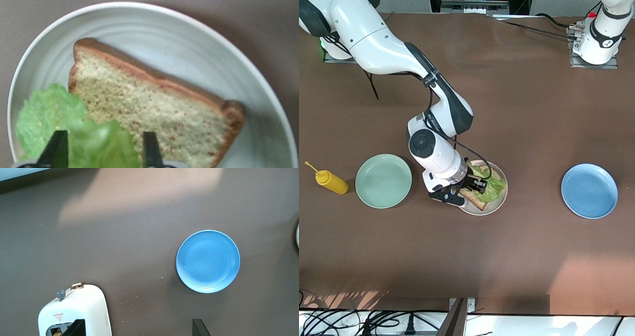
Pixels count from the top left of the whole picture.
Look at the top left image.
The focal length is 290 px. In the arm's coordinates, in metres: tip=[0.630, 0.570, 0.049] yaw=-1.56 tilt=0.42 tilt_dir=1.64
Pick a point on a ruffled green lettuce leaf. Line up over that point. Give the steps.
Ruffled green lettuce leaf: at (97, 162)
Where the gripper would land: (106, 148)
Offset right in the picture ~ 0.002 m
Offset up in the picture ~ -0.001 m
Picture right, in the arm's axes = (cos(yaw), sin(yaw)) = (cos(-1.56), sin(-1.56)) = (0.011, -1.000)
Picture up, in the arm's axes = (-sin(yaw), cos(yaw)) = (1.000, 0.011)
Move = offset right * picture right + offset up * picture up = 0.002 * (0.011, -1.000) + (-0.001) * (1.000, 0.011) = (-0.001, -0.002) m
Target = tip + move = (0.630, 0.570) + (-0.001, -0.002) = (0.629, 0.568) m
Distance to move = sqrt((-0.001)**2 + (-0.002)**2) = 0.002 m
Lined up before moving (within 0.02 m)? 0.002 < 0.02, so yes
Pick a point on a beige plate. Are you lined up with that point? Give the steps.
Beige plate: at (258, 79)
Where the gripper would land: (106, 148)
Offset right in the picture ~ 0.077 m
Offset up in the picture ~ 0.041 m
Picture right, in the arm's axes = (cos(yaw), sin(yaw)) = (cos(-1.56), sin(-1.56)) = (0.011, -1.000)
Picture up, in the arm's axes = (-sin(yaw), cos(yaw)) = (1.000, 0.011)
Move = offset right * picture right + offset up * picture up = 0.077 * (0.011, -1.000) + 0.041 * (1.000, 0.011) = (0.042, -0.077) m
Target = tip + move = (0.630, 0.570) + (0.042, -0.077) = (0.672, 0.493) m
Distance to move = sqrt(0.042**2 + (-0.077)**2) = 0.088 m
Lined up (within 0.02 m)? 0.088 >= 0.02, so no
